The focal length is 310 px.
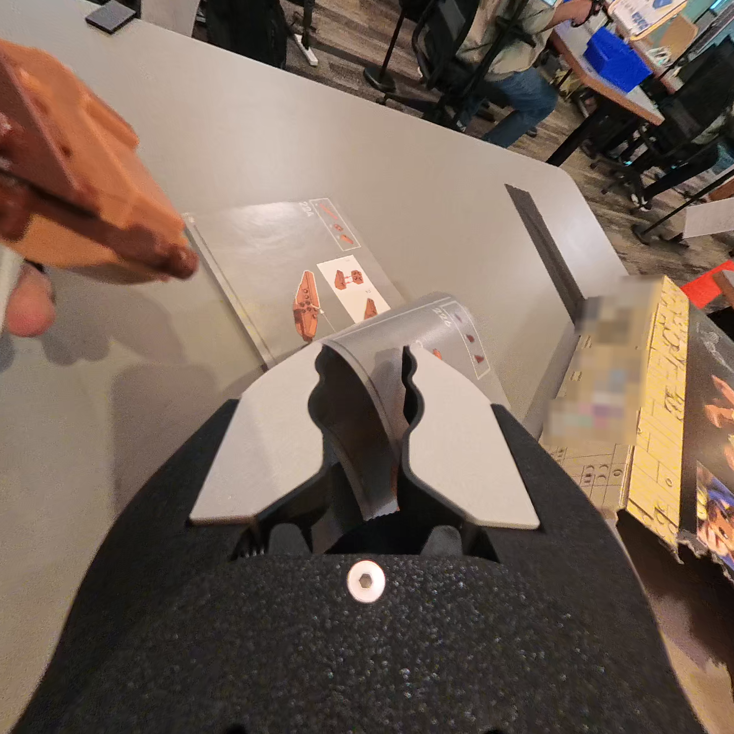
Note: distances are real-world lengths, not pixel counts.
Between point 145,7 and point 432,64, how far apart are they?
1.315 metres

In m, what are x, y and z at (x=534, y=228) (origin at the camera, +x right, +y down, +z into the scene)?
(0.220, -0.181, 0.403)

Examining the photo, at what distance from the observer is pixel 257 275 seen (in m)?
0.214

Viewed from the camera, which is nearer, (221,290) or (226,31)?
(221,290)

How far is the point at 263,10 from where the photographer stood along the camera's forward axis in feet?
3.706

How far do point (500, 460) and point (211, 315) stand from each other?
18.6 cm

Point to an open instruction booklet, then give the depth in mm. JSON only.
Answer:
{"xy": [278, 246], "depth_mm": 231}

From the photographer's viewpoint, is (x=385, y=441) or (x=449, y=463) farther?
(x=385, y=441)

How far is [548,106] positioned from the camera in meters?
1.709

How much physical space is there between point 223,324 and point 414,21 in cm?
378.1

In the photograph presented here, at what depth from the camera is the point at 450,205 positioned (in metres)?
0.349

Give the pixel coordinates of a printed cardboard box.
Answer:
[655,397]

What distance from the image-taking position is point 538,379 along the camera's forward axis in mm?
291

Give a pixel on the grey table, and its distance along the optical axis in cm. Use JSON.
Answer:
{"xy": [278, 131], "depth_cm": 28.6}

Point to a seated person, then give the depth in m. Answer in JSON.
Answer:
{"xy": [508, 47], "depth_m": 1.472}

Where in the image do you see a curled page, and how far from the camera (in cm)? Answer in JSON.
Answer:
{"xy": [417, 329], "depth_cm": 16.2}

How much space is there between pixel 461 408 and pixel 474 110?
2.399 meters

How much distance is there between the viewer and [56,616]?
12.3 centimetres

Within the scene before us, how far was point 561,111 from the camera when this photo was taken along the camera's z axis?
139.19 inches

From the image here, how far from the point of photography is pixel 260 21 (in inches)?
45.10

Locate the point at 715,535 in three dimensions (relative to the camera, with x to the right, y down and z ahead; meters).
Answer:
(0.194, 0.094, 0.172)
